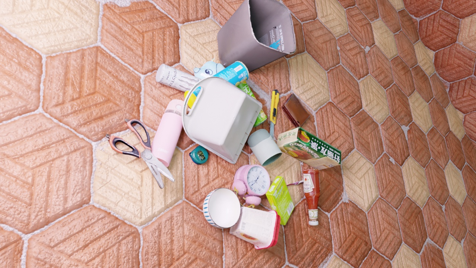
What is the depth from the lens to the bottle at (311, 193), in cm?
126.0
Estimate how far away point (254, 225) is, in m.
0.987
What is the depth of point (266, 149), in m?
1.128
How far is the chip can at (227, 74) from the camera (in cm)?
105.2
